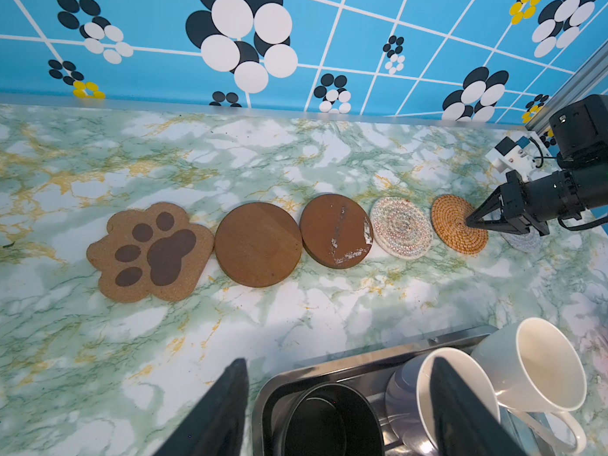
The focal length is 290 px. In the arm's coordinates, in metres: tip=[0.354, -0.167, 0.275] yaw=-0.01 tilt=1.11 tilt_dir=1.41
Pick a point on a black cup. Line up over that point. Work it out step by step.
Black cup: pixel (326, 438)
Spot straight below the gripper: (263, 413)
Gap right in the image ≈ 0.065 m
Gap up in the image ≈ -0.019 m
Image right, in the arm's axes = (cos(yaw), sin(yaw)) = (cos(-0.01), sin(-0.01)) = (1.000, -0.010)
Image up, in the arm's axes = (-sin(yaw), cos(yaw)) = (0.010, 1.000)
Move = gap right × image right + gap up × image up = 0.065 × (1.000, -0.010) + (-0.019) × (0.010, 1.000) = (0.065, -0.020) m
Goal = tip + move = (0.354, -0.167) + (0.065, -0.020) = (0.419, -0.187) m
Distance to move = √(0.065² + (-0.020)²) = 0.068 m
Lined up to begin with (within 0.02 m)? 0.068 ≥ 0.02, so no
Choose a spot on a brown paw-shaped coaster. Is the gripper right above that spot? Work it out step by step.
Brown paw-shaped coaster: pixel (152, 253)
Spot straight below the gripper: (263, 413)
Gap right in the image ≈ -0.146 m
Gap up in the image ≈ 0.145 m
Image right, in the arm's axes = (cos(yaw), sin(yaw)) = (cos(-0.01), sin(-0.01)) = (1.000, -0.010)
Image up, in the arm's axes = (-sin(yaw), cos(yaw)) = (0.010, 1.000)
Move = gap right × image right + gap up × image up = -0.146 × (1.000, -0.010) + 0.145 × (0.010, 1.000) = (-0.145, 0.146) m
Goal = tip + move = (0.354, -0.167) + (-0.145, 0.146) = (0.209, -0.021) m
Distance to move = √((-0.145)² + 0.146²) = 0.206 m
Lined up (within 0.02 m)? 0.206 ≥ 0.02, so no
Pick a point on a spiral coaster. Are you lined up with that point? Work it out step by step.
Spiral coaster: pixel (399, 220)
Spot straight below the gripper: (263, 413)
Gap right in the image ≈ 0.181 m
Gap up in the image ≈ 0.240 m
Image right, in the arm's axes = (cos(yaw), sin(yaw)) = (cos(-0.01), sin(-0.01)) = (1.000, -0.010)
Image up, in the arm's axes = (-sin(yaw), cos(yaw)) = (0.010, 1.000)
Move = gap right × image right + gap up × image up = 0.181 × (1.000, -0.010) + 0.240 × (0.010, 1.000) = (0.183, 0.238) m
Goal = tip + move = (0.354, -0.167) + (0.183, 0.238) = (0.537, 0.071) m
Distance to move = √(0.183² + 0.238²) = 0.300 m
Lined up (within 0.02 m)? 0.300 ≥ 0.02, so no
